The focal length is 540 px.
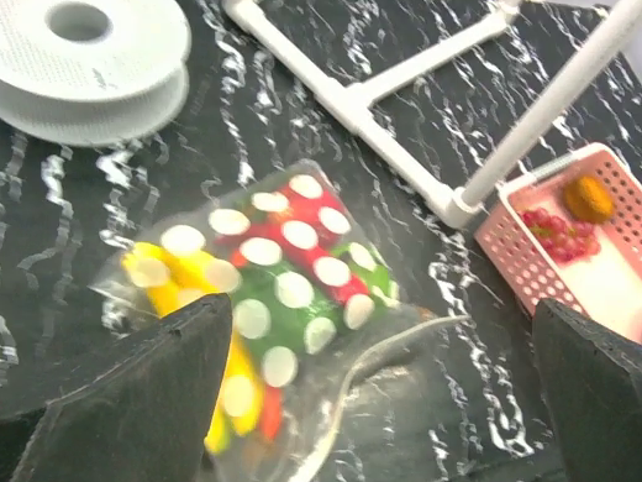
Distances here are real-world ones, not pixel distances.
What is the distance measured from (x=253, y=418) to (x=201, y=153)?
260 millimetres

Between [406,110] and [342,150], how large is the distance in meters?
0.106

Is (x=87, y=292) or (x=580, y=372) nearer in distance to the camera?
(x=580, y=372)

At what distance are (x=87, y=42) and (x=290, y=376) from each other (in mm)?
344

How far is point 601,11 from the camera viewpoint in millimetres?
824

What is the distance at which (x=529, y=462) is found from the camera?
48.2 cm

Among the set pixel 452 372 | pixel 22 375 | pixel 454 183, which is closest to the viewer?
pixel 22 375

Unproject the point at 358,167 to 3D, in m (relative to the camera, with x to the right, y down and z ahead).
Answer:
(0.042, -0.078, 0.570)

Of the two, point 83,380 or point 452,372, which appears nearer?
point 83,380

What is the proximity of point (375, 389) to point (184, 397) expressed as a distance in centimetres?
37.6

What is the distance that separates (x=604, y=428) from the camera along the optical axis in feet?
0.317

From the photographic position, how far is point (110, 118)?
0.516 meters

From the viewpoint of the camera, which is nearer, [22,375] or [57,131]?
[22,375]

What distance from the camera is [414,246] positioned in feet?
1.795

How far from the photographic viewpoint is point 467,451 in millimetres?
474

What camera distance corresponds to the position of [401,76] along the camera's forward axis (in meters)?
0.625

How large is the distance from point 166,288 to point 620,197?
511 millimetres

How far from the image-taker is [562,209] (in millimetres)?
605

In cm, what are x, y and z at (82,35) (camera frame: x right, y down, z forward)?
(-20.8, -18.1, 49.8)

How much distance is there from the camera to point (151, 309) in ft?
1.506

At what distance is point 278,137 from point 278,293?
0.737 feet

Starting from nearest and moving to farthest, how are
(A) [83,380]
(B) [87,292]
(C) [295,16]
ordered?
(A) [83,380]
(B) [87,292]
(C) [295,16]

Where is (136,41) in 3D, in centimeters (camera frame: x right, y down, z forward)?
(-15.8, -17.4, 48.7)
